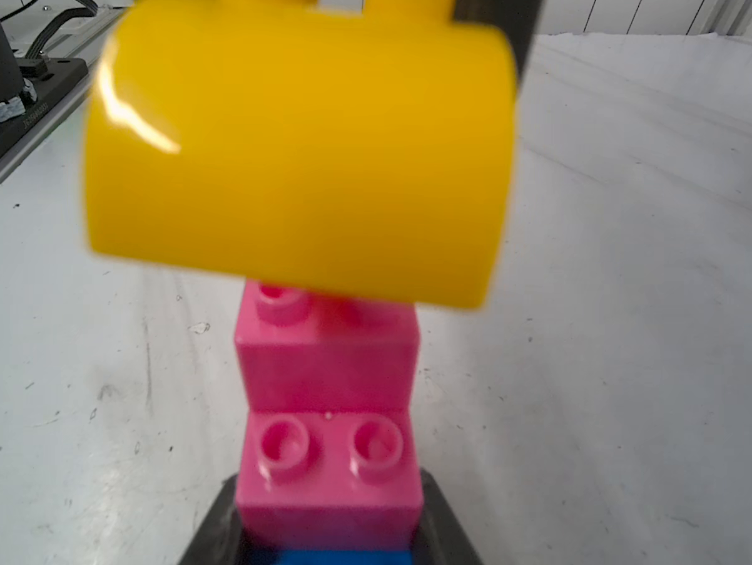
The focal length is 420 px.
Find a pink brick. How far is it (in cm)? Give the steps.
Location: (328, 490)
Opposite edges: (238, 481), (420, 481)
Apparent size = 420 - 238 = 182 px
Physical size: about 2.9 cm
Distance = focal length * physical size / apparent size = 420 * 2.9 / 182 = 6.7 cm
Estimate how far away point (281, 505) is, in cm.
6.5
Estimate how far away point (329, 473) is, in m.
0.067
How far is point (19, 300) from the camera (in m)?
0.180
